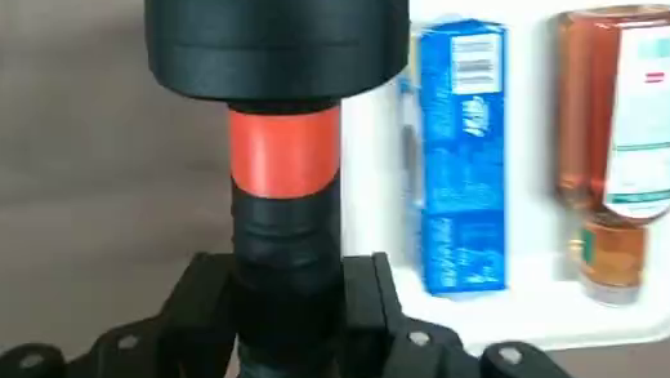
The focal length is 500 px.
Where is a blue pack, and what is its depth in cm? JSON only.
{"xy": [463, 181], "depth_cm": 30.8}
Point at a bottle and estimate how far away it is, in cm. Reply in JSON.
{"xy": [647, 110], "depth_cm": 29.0}
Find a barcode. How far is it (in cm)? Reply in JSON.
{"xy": [476, 65], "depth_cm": 28.8}
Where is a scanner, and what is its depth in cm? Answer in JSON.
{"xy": [281, 26], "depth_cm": 8.5}
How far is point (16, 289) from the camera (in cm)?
40.3
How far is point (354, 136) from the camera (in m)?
0.360
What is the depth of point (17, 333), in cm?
41.4
